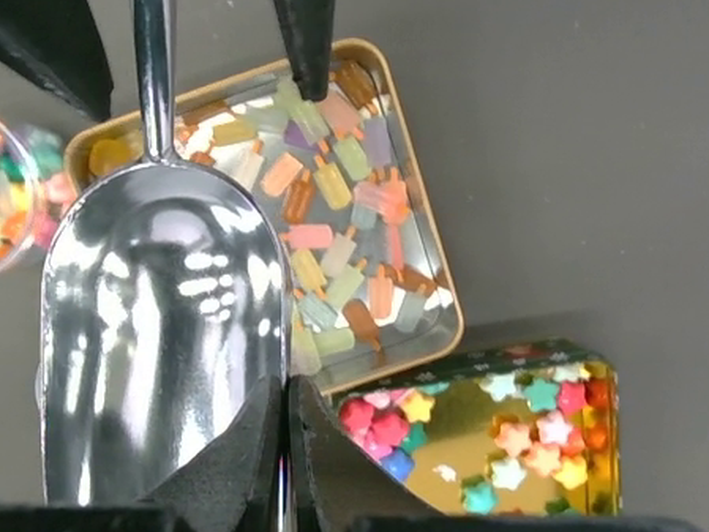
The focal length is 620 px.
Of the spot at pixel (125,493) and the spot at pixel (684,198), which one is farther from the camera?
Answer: spot at pixel (684,198)
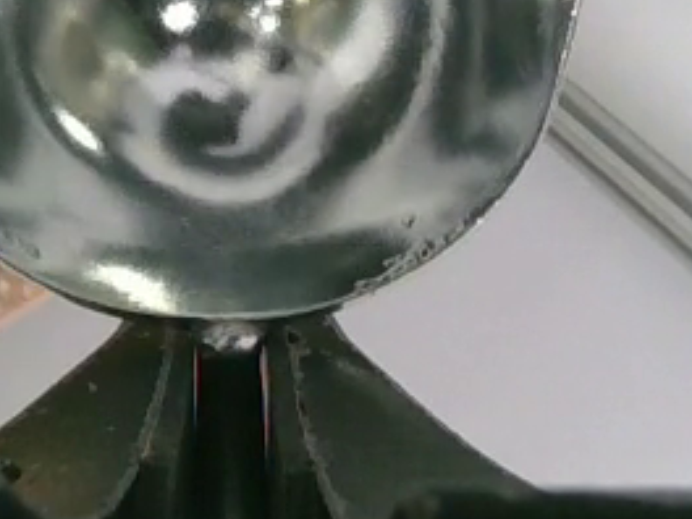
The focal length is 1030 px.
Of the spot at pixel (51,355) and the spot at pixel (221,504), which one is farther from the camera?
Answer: spot at pixel (51,355)
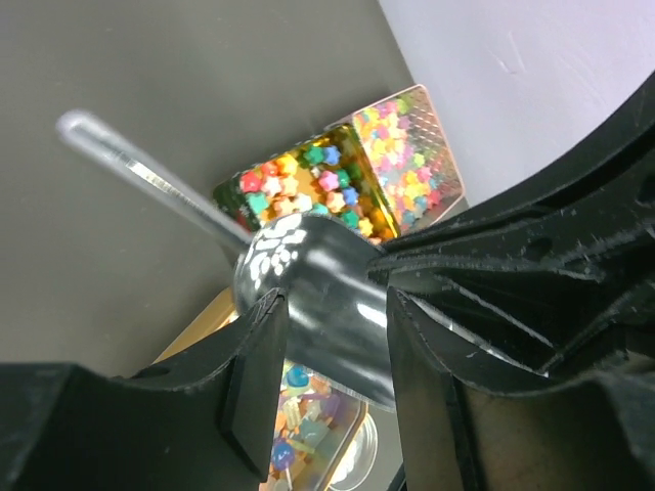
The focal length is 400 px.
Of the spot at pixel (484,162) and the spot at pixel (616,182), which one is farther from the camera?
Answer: spot at pixel (484,162)
